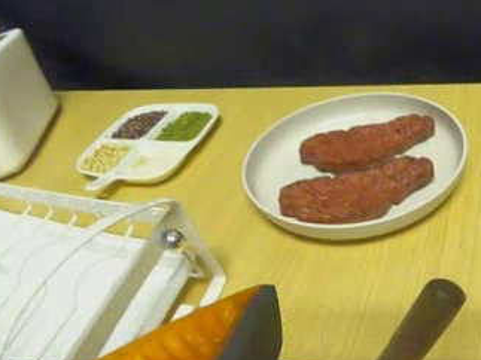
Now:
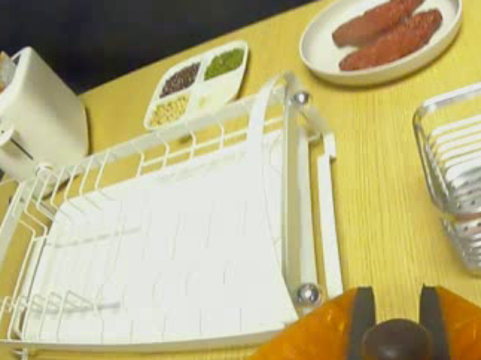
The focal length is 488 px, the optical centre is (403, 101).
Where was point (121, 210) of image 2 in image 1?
[1, 247]
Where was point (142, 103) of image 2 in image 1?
[95, 133]
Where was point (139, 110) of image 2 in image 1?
[87, 140]
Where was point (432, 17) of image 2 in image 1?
[420, 169]
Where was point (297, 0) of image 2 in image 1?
[298, 78]
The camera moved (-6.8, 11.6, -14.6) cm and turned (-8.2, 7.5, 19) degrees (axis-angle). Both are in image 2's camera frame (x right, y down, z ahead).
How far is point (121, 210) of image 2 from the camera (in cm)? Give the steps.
Same point in image 1: (1, 247)
Lens distortion: too large to triangulate
Depth ≈ 47.6 cm
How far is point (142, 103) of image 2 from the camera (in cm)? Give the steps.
Same point in image 1: (95, 133)
Lens distortion: too large to triangulate
Depth ≈ 64.4 cm
